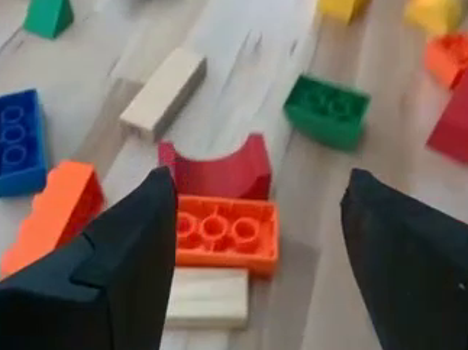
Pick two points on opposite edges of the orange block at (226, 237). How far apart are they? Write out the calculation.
Physical span ≈ 3.4 cm
Edge pixels: (224, 266), (230, 199)
Apparent span = sqrt((230 - 224)^2 + (266 - 199)^2) = 67 px
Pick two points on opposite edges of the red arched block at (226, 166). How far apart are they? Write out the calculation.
Physical span ≈ 5.5 cm
Edge pixels: (165, 166), (270, 166)
Apparent span = 270 - 165 = 105 px
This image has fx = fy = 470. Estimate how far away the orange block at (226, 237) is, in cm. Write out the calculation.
Depth = focal length * physical span / apparent span = 470 * 3.4 / 67 = 23.9 cm
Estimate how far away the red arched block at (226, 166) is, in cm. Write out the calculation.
Depth = focal length * physical span / apparent span = 470 * 5.5 / 105 = 24.6 cm
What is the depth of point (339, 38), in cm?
36.3
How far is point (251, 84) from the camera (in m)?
0.330
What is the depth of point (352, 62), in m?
0.344
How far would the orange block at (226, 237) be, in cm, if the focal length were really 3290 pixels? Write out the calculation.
Depth = focal length * physical span / apparent span = 3290 * 3.4 / 67 = 167.0 cm
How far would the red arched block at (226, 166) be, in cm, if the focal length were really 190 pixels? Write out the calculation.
Depth = focal length * physical span / apparent span = 190 * 5.5 / 105 = 10.0 cm
